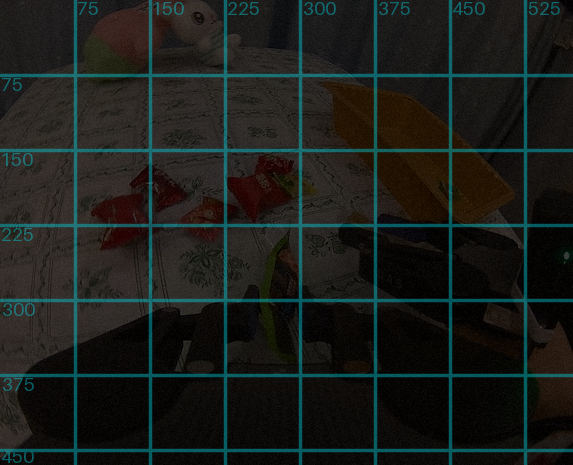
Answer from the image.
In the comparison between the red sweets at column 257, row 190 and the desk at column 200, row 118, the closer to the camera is the red sweets.
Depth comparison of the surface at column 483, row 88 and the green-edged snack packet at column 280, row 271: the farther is the surface at column 483, row 88.
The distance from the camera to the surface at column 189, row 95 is 35.9 cm.
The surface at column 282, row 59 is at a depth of 57.2 cm.
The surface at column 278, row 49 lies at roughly 65.1 cm from the camera.
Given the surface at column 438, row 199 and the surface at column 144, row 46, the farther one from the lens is the surface at column 144, row 46.
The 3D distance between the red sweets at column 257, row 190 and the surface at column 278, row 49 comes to 64.6 cm.
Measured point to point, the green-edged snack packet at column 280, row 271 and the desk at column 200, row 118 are 25.7 cm apart.
